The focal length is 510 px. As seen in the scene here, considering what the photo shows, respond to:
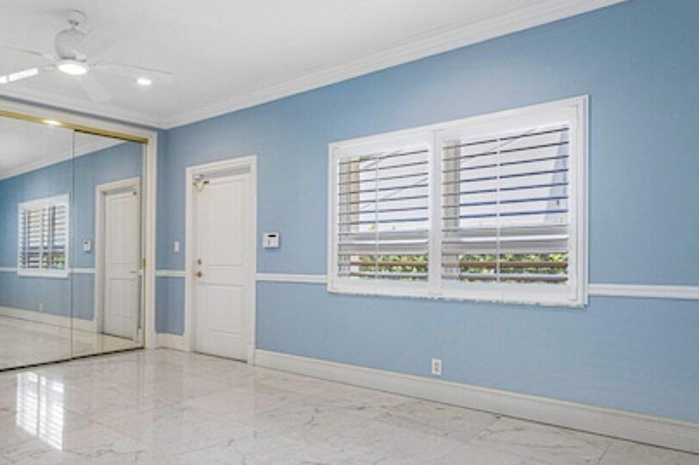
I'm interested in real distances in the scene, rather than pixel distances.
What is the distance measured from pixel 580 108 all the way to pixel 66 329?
5394mm

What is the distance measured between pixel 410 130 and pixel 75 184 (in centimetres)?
386

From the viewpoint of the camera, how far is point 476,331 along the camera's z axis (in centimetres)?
395

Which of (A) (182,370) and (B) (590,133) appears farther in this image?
(A) (182,370)

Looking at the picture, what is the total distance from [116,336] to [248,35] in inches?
155

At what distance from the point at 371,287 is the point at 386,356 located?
61 cm

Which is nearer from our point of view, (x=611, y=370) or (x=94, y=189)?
(x=611, y=370)

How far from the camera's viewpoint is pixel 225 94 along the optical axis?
5.49 meters

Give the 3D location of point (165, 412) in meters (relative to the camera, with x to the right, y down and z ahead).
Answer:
(-1.37, 1.34, 3.52)

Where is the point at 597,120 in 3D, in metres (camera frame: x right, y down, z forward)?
(1.58, -0.71, 3.64)

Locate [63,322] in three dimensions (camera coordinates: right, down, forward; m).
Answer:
(-3.28, 1.02, 5.37)

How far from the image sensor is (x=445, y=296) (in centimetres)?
411

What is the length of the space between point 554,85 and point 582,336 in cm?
171

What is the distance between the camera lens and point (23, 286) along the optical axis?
5.08 meters

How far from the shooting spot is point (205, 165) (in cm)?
591

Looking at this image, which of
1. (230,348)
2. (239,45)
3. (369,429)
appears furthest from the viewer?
(230,348)

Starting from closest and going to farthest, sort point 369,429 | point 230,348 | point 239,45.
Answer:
point 369,429, point 239,45, point 230,348

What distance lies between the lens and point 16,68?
14.6 ft

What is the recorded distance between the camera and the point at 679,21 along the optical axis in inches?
136

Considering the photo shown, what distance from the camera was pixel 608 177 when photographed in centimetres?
358

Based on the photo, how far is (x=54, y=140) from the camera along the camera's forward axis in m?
5.38

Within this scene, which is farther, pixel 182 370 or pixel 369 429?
pixel 182 370

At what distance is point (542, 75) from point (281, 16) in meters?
1.90
